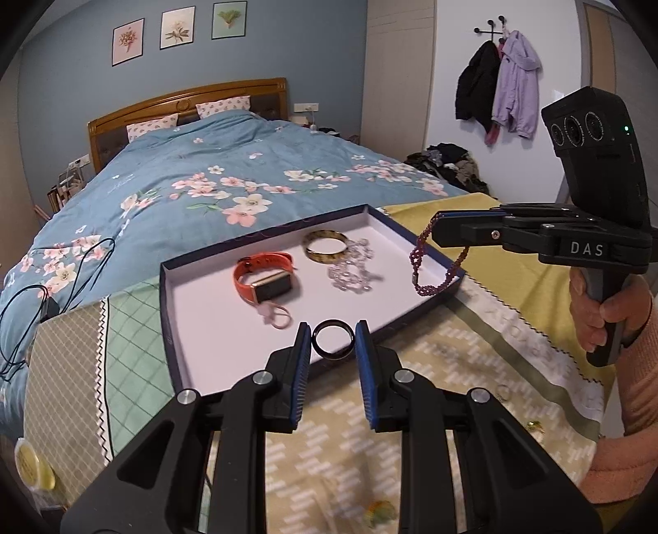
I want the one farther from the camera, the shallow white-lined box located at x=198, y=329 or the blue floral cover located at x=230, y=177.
The blue floral cover
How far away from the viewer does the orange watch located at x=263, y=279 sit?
Approximately 24.1 cm
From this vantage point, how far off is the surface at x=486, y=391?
Approximately 6.5 cm
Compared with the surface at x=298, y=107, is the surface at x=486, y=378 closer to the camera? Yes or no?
Yes
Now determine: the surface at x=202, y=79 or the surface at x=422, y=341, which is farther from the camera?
The surface at x=202, y=79
